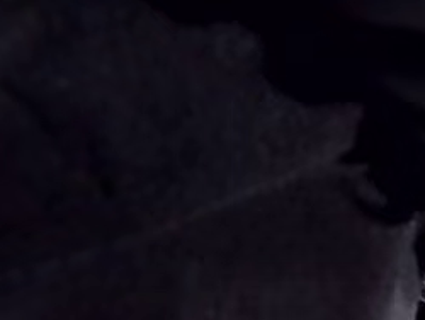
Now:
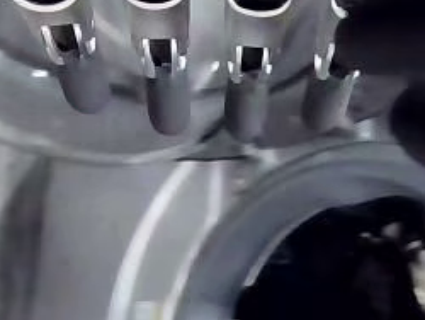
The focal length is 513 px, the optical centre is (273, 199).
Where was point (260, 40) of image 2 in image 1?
moved
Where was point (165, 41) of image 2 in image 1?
moved
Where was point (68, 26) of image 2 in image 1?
moved
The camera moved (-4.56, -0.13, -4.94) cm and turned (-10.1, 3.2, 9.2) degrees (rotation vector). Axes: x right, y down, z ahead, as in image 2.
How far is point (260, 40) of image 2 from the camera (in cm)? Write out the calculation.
Match in image 1: it moved, so can't triangulate
Depth by eye: about 13.3 cm
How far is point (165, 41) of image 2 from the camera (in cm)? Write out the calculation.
Match in image 1: it moved, so can't triangulate
Depth by eye: about 14.1 cm
